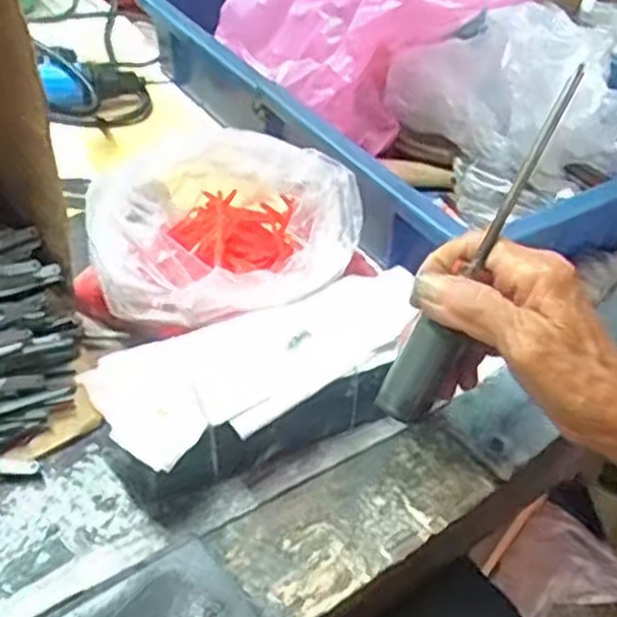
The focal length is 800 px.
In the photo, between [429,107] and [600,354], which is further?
[429,107]

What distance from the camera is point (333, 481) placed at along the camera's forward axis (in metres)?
0.398

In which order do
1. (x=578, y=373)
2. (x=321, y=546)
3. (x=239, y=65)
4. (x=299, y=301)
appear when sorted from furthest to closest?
1. (x=239, y=65)
2. (x=299, y=301)
3. (x=321, y=546)
4. (x=578, y=373)

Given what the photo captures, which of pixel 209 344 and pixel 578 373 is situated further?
pixel 209 344

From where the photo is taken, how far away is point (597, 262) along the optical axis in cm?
51.2

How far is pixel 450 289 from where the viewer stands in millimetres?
347

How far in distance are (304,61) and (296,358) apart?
261 mm

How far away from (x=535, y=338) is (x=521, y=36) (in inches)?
9.14

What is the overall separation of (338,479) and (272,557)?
0.052m

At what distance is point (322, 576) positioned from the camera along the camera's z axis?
0.362 m

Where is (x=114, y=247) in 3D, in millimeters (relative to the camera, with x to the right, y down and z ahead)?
(-99, -31, 410)

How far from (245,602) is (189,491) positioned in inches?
2.59

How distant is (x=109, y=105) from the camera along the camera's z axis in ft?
2.212

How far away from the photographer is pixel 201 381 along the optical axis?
38.0 centimetres

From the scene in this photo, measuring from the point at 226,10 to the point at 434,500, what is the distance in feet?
1.399

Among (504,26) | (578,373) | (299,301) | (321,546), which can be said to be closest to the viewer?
(578,373)

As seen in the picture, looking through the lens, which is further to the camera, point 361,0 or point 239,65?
point 239,65

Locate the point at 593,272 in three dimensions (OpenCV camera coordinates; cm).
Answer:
(17.9, -2.2, 50.3)

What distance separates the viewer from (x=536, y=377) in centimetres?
33.0

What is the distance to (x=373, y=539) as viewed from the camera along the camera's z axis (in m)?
0.379

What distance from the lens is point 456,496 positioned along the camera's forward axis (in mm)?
402

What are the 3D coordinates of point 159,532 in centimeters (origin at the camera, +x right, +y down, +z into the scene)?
(-6.8, 10.1, 37.1)

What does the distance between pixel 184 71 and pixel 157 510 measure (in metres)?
0.412
